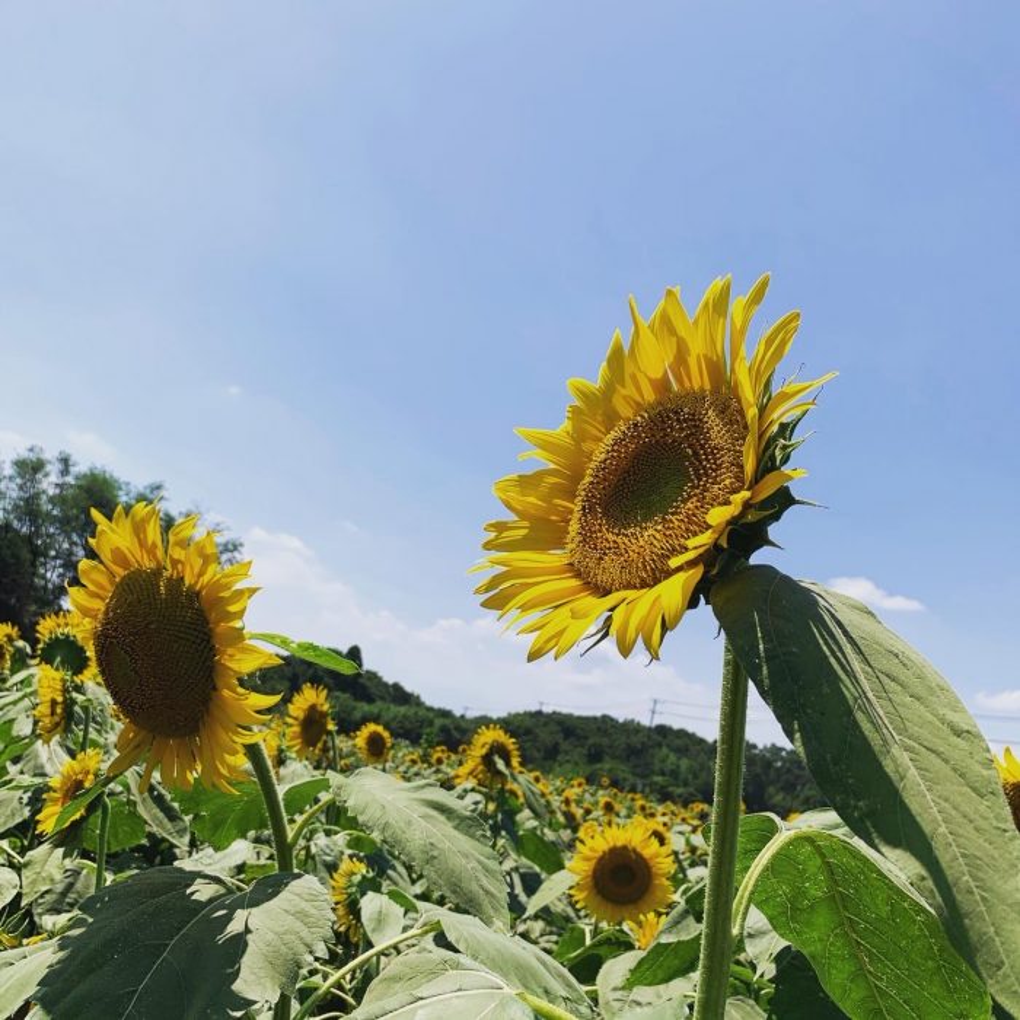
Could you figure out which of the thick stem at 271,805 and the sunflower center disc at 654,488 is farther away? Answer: thick stem
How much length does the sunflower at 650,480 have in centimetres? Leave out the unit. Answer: 28.3
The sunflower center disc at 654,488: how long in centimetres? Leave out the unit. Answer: 14.7
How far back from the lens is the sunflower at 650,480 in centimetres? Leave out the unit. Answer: 84.5
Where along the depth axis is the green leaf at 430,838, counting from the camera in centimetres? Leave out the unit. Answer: 95.1
